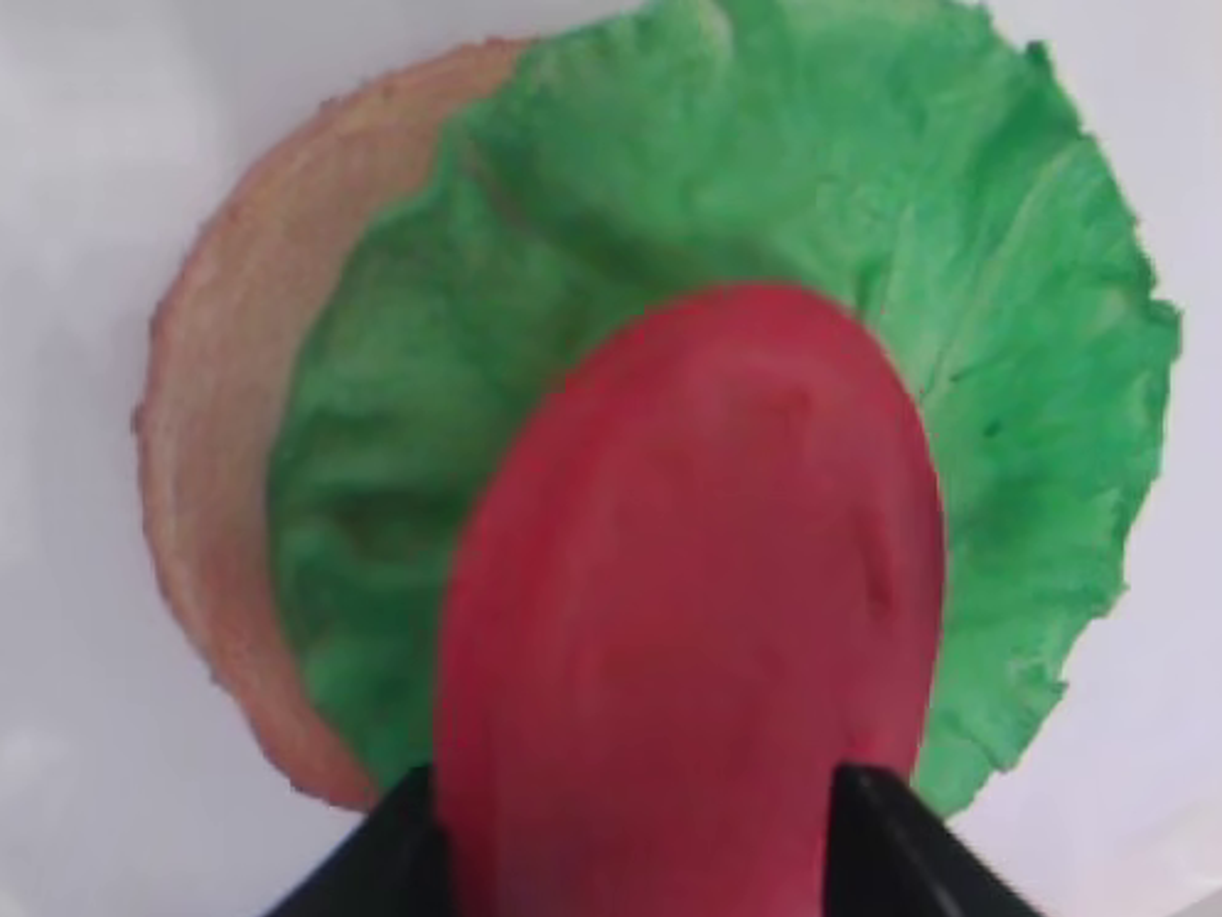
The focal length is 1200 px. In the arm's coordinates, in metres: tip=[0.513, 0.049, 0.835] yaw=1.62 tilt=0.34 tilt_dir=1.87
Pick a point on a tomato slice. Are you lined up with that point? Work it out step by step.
Tomato slice: at (694, 662)
Where the gripper would land: (657, 812)
Offset right in the image ≈ 0.002 m
Offset up in the image ≈ 0.018 m
Image right, in the arm's axes = (cos(yaw), sin(yaw)) = (cos(1.62), sin(1.62)) = (-0.049, 0.999)
Image up, in the arm's axes = (-sin(yaw), cos(yaw)) = (-0.999, -0.049)
Move = offset right × image right + offset up × image up = 0.002 × (-0.049, 0.999) + 0.018 × (-0.999, -0.049) = (-0.018, 0.001) m
New position = tip + move = (0.513, 0.049) + (-0.018, 0.001) = (0.495, 0.050) m
Distance to move = √((-0.018)² + 0.001²) = 0.018 m
Lined up (within 0.02 m)? 0.018 < 0.02, so yes
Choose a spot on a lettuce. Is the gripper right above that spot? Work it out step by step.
Lettuce: at (977, 323)
Where the gripper would land: (657, 812)
Offset right in the image ≈ 0.047 m
Offset up in the image ≈ 0.045 m
Image right, in the arm's axes = (cos(yaw), sin(yaw)) = (cos(1.62), sin(1.62)) = (-0.049, 0.999)
Image up, in the arm's axes = (-sin(yaw), cos(yaw)) = (-0.999, -0.049)
Move = offset right × image right + offset up × image up = 0.047 × (-0.049, 0.999) + 0.045 × (-0.999, -0.049) = (-0.047, 0.045) m
New position = tip + move = (0.513, 0.049) + (-0.047, 0.045) = (0.466, 0.094) m
Distance to move = √((-0.047)² + 0.045²) = 0.065 m
Lined up (within 0.02 m)? 0.065 ≥ 0.02, so no
